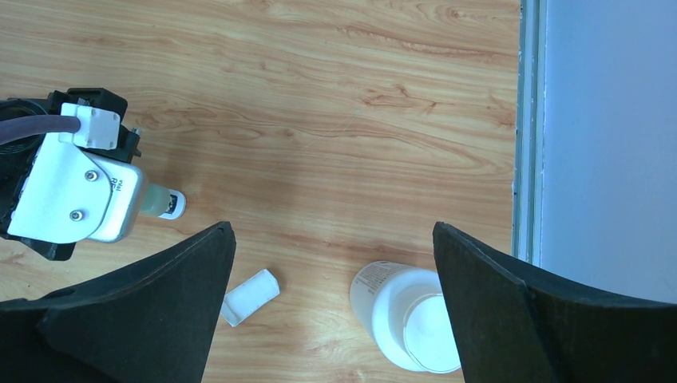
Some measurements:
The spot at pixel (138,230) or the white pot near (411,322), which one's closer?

the white pot near (411,322)

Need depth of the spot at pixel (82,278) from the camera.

333 mm

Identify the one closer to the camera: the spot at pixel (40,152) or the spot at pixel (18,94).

the spot at pixel (40,152)

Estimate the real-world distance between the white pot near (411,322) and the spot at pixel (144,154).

311 mm

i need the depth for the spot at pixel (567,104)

397 mm

